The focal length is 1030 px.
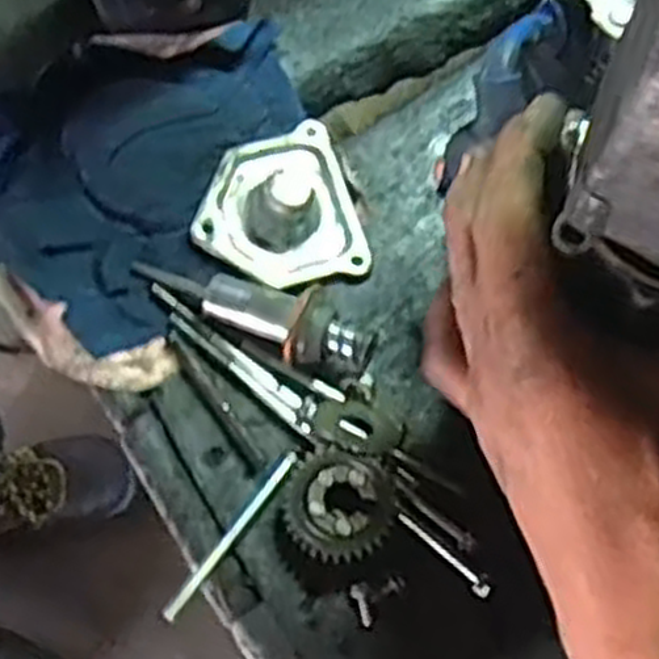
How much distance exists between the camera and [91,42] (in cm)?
51.2

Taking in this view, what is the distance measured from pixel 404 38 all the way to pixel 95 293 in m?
0.210

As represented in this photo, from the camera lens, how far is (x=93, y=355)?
0.467 m

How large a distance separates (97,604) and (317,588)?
3.121ft

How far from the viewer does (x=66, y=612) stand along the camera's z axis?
1302 millimetres

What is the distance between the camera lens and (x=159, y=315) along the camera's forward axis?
1.584ft

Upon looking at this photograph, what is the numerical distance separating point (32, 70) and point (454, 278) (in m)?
0.273

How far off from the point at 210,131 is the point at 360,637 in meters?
0.243

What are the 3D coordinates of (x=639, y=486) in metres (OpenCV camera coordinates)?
(0.085, 0.043, 0.279)

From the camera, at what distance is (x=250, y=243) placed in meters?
0.485

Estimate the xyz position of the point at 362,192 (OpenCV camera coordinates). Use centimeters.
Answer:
(1.7, -6.8, 50.6)

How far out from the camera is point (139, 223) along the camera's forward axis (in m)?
0.490

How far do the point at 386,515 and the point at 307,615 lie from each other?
5.2 cm

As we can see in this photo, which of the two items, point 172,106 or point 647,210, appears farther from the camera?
point 172,106

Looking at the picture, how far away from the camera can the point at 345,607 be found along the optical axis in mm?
439

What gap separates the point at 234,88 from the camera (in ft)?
1.682

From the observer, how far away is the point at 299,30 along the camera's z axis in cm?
53.1

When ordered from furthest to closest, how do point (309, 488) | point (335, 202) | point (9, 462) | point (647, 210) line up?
point (9, 462), point (335, 202), point (309, 488), point (647, 210)

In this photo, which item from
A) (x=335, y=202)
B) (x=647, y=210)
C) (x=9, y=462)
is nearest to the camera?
(x=647, y=210)

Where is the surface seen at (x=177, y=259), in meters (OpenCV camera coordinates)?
(-0.070, -0.033, 0.489)

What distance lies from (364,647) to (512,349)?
194 mm

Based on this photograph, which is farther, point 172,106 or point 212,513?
point 172,106
